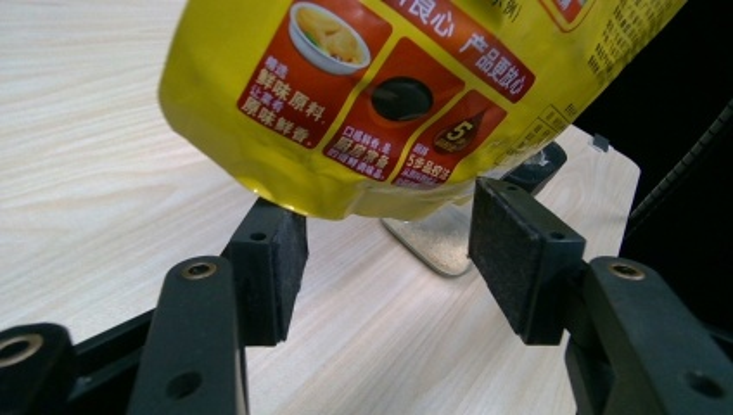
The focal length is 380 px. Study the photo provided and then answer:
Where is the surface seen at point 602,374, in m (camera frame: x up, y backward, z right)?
(-0.031, -0.069, 0.044)

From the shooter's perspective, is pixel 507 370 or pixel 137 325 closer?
pixel 137 325

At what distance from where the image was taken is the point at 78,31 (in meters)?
0.302

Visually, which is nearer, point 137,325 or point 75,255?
point 137,325

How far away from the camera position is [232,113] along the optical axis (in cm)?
9.5

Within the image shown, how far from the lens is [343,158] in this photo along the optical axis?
10.3cm

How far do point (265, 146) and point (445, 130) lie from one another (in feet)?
0.158

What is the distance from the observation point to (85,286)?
16.0cm

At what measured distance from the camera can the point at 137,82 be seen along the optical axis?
10.95 inches

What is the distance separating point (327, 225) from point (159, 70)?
19.8cm

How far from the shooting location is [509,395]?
18.7 centimetres

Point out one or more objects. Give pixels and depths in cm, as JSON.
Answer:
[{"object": "pouch", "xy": [389, 95], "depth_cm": 8.9}]

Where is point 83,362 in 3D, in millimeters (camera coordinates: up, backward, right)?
(-26, -62, -47)

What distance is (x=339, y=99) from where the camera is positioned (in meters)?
0.094

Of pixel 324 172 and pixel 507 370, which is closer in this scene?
pixel 324 172

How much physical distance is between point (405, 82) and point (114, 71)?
0.285 m

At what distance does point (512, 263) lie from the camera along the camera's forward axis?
0.088 meters
